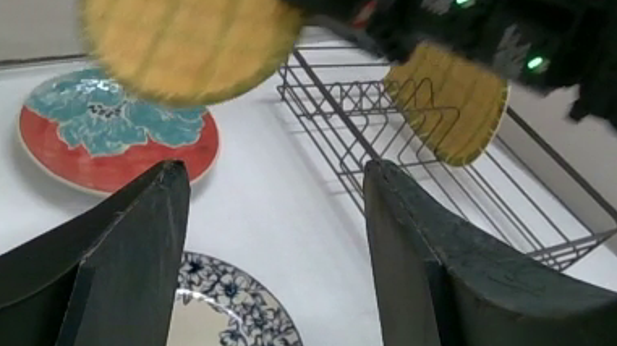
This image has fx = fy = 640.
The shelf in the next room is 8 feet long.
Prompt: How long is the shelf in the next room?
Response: The shelf in the next room is 8 feet long.

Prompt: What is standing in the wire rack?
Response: A yellow plate is standing in the wire rack.

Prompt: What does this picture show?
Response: A close view from a gripper's camera shows patterned plates on a white surface, a wire dish rack with a yellow plate in it, and another robot arm reaching in from above.

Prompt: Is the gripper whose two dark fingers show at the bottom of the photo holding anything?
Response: No, nothing is between its fingers.

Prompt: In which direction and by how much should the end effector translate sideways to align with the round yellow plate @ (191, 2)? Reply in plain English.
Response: The lateral shift required before the jaws line up with the round yellow plate @ (191, 2) is 73 mm to the left.

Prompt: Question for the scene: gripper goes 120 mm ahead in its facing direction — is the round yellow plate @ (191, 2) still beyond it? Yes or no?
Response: Yes

